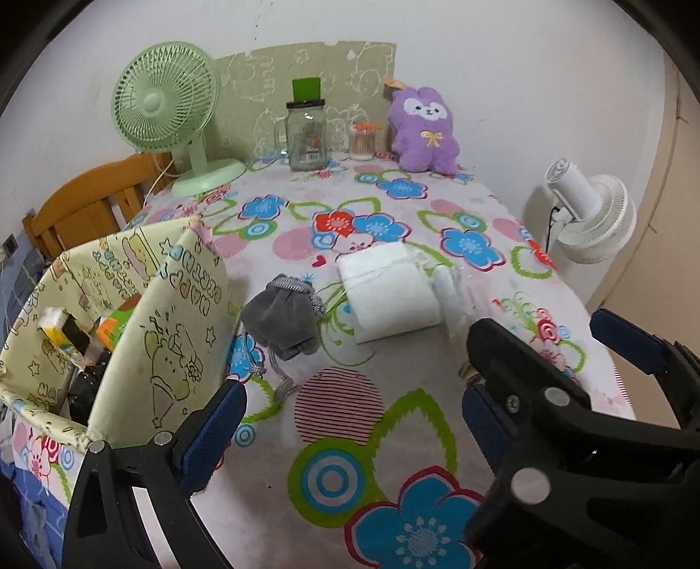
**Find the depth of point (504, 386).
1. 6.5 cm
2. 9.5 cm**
1

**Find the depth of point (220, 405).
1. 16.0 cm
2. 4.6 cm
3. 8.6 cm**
3

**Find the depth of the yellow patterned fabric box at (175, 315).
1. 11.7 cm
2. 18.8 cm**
1

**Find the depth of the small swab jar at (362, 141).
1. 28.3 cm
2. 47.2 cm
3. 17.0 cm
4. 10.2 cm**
2

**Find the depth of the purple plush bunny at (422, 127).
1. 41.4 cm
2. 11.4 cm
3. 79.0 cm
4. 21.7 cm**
1

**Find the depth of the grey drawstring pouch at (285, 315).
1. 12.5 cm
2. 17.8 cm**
2

